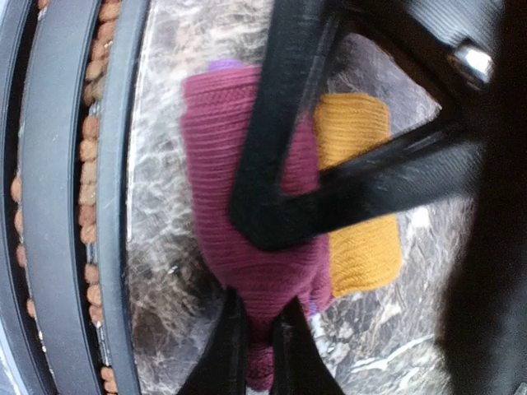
In which direction and by how much should the end effector translate sideways to align with the black table rail at (49, 206)? Reply in plain English. Answer: I'd say 7.2 centimetres left.
What is the distance between the camera and the black table rail at (49, 206)? Reply in plain English. Answer: 7.9 centimetres from the camera.
